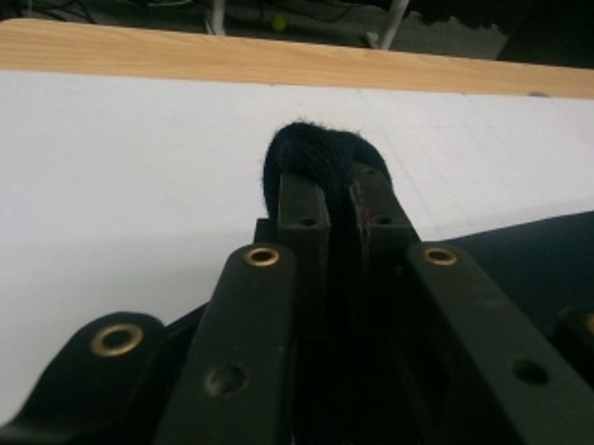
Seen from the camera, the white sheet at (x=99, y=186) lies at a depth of 22 centimeters.
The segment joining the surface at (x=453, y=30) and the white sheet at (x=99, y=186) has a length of 250 centimeters.
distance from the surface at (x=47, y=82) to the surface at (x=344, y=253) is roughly 26 centimeters
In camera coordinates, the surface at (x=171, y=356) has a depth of 7 centimeters.
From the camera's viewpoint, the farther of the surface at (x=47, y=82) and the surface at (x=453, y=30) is the surface at (x=453, y=30).
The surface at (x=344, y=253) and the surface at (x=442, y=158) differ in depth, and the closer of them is the surface at (x=344, y=253).
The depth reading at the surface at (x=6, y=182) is 21 centimeters.
